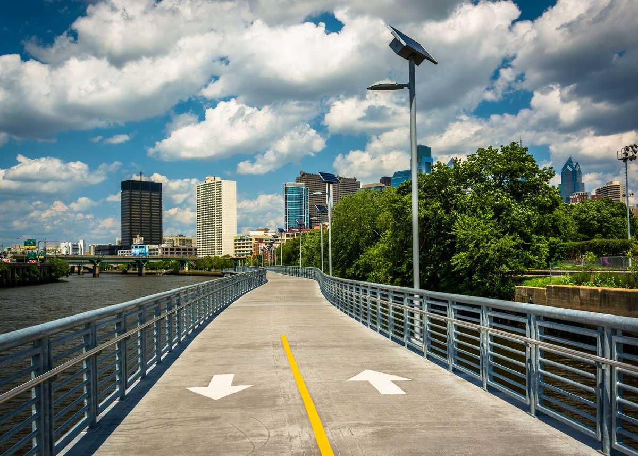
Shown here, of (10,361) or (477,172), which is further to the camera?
(477,172)

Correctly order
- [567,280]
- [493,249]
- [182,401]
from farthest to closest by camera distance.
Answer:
1. [493,249]
2. [567,280]
3. [182,401]

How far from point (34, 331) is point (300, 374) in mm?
5349

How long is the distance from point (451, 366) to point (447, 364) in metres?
0.60

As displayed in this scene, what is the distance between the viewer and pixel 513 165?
147 feet

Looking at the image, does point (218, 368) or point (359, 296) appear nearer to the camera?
point (218, 368)

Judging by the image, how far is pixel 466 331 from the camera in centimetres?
2581

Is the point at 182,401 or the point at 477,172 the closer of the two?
the point at 182,401

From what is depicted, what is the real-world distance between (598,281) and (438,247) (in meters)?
17.0

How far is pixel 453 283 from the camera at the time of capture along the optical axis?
44.7m

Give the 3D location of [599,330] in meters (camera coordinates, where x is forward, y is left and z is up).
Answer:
(5.76, -2.79, -1.02)

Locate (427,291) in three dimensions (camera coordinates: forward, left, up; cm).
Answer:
(1192, -223, -130)

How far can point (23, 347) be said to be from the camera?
782 inches

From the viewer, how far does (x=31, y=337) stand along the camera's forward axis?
514 cm

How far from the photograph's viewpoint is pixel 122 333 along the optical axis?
8.30 metres

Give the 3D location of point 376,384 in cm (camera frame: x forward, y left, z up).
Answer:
(898, -89, -243)

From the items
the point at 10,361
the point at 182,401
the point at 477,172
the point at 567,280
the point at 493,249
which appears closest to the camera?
the point at 10,361

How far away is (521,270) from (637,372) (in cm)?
3620

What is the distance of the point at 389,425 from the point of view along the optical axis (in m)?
6.67

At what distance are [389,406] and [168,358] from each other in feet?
19.7

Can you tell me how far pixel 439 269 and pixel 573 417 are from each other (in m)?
32.9

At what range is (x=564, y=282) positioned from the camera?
3206cm

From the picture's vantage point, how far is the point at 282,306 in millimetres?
26500
